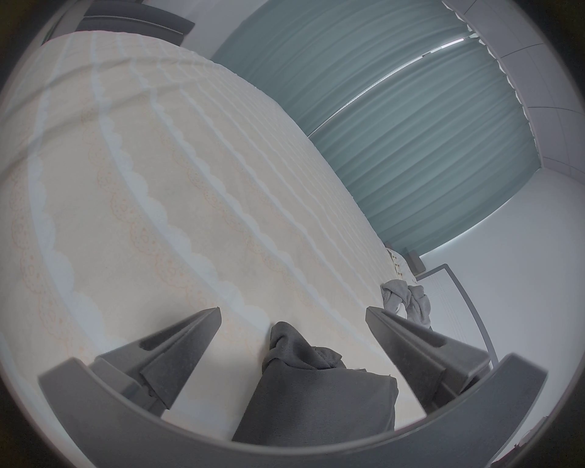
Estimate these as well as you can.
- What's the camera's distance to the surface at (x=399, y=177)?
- 47.8 in
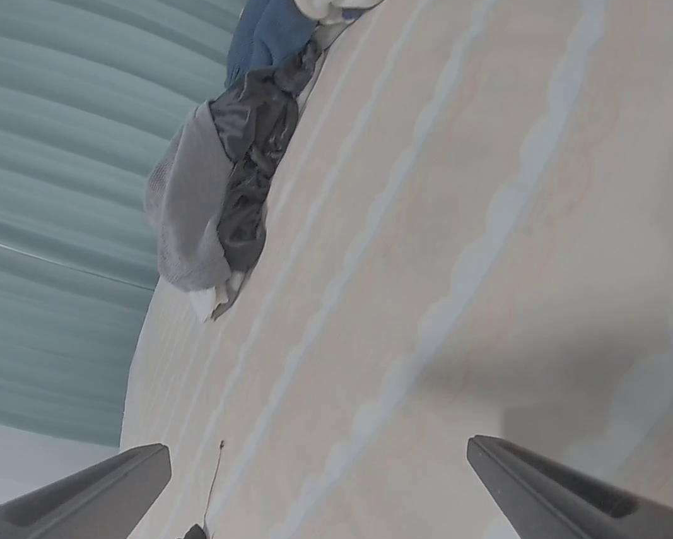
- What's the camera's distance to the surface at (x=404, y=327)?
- 5.8 in
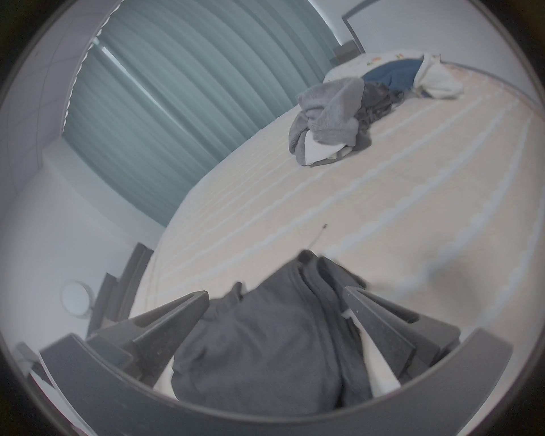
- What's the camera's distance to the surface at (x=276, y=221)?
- 10.8 in
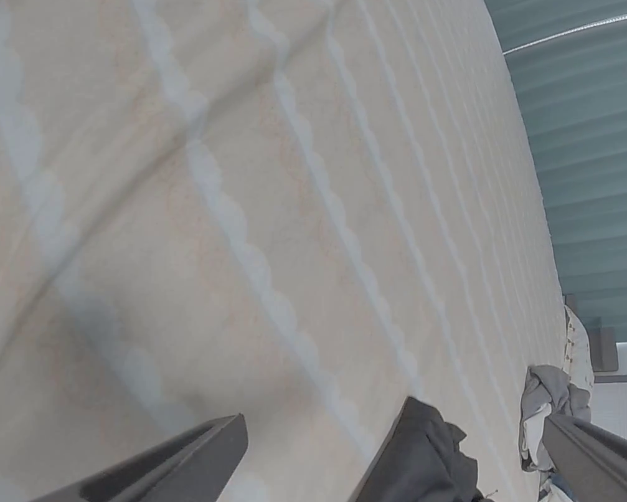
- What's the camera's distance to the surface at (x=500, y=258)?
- 19.0 in
